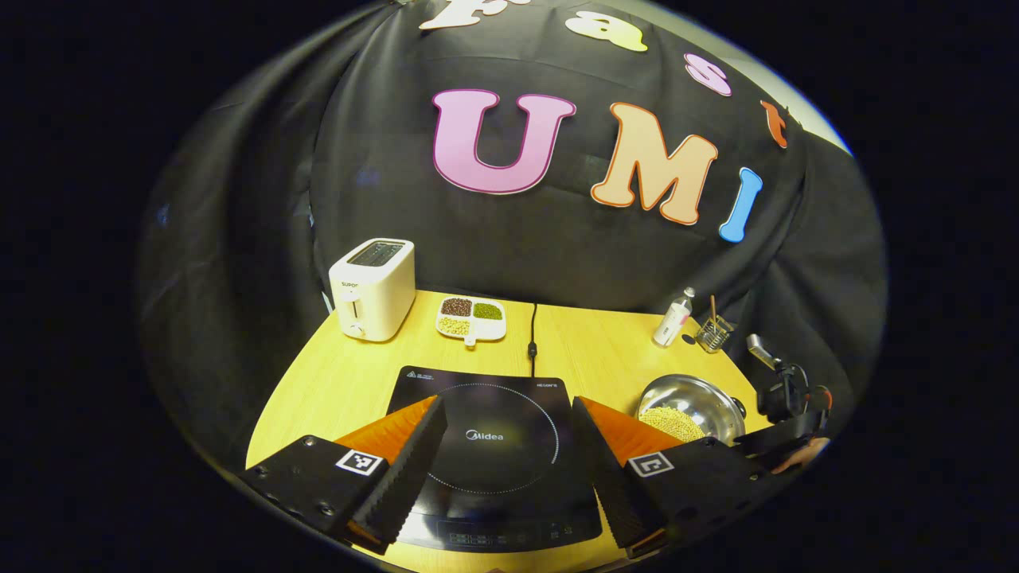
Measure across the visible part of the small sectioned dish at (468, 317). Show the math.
Physical span ≈ 15.5 cm
Edges: (436, 318), (505, 325)
Apparent span = √((505 − 436)² + (325 − 318)²) = 69 px
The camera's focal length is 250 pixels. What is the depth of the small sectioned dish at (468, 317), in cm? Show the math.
Depth = focal length × physical span / apparent span = 250 × 15.5 / 69 = 56.2 cm
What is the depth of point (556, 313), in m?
0.660
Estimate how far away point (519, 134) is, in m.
0.455
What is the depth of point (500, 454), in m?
0.252
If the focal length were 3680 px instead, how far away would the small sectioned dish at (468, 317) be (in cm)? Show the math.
Depth = focal length × physical span / apparent span = 3680 × 15.5 / 69 = 826.7 cm
